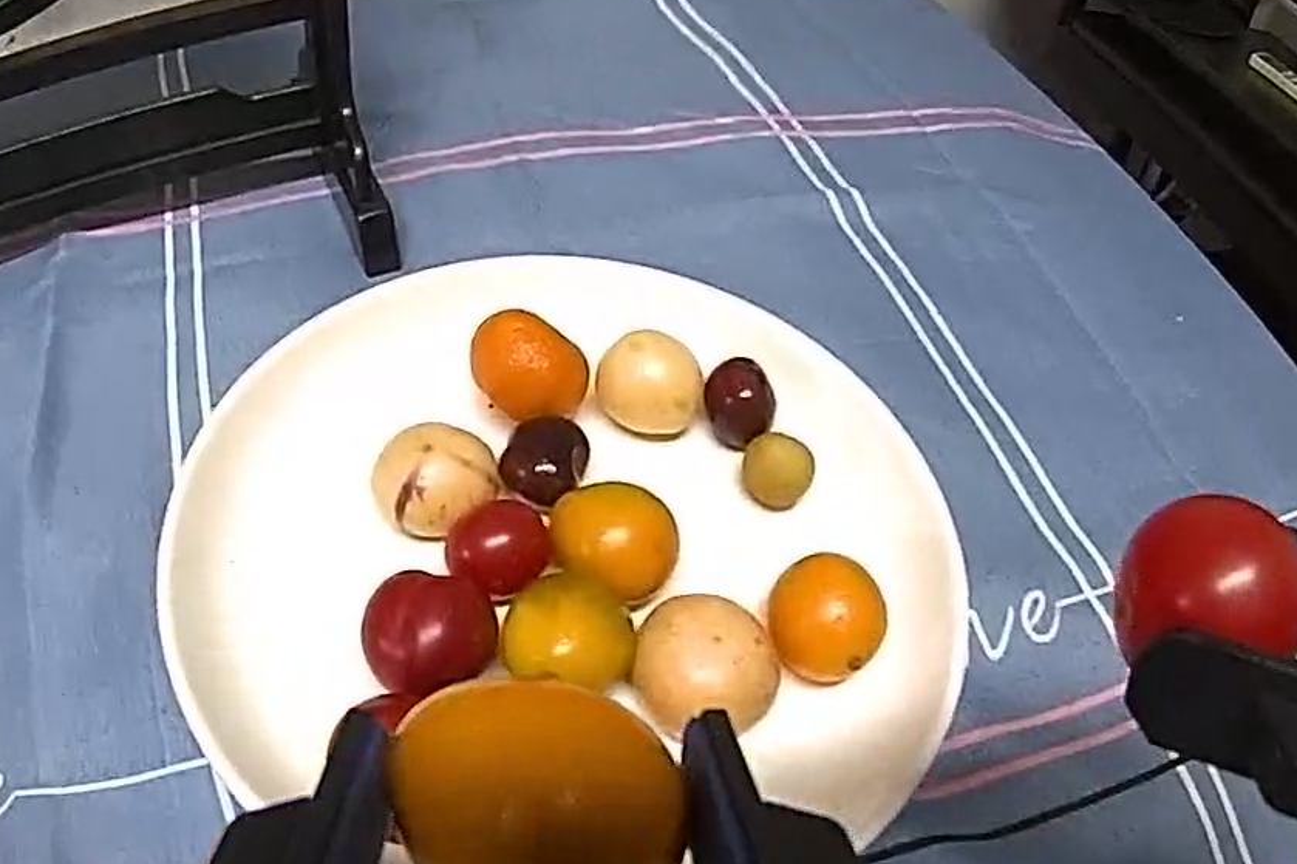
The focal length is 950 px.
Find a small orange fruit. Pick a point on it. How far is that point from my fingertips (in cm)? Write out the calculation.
Where the fingertips would meet: at (528, 735), depth ≈ 13.1 cm
Small orange fruit: at (827, 606), depth ≈ 27.1 cm
Ahead = object depth − fingertip depth = 27.1 − 13.1 = 14.0 cm
Right of the fingertips ≈ 8.8 cm
Down from the fingertips ≈ 0.0 cm
Distance = √(ahead² + right² + down²) = √(14.0² + 8.8² + 0.0²) = 16.5 cm
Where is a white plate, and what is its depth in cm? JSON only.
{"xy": [279, 544], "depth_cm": 30.3}
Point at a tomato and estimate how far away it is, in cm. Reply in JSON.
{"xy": [1214, 564], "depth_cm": 10.1}
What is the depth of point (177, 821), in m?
0.258
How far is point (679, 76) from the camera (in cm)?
48.3
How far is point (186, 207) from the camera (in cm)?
43.2
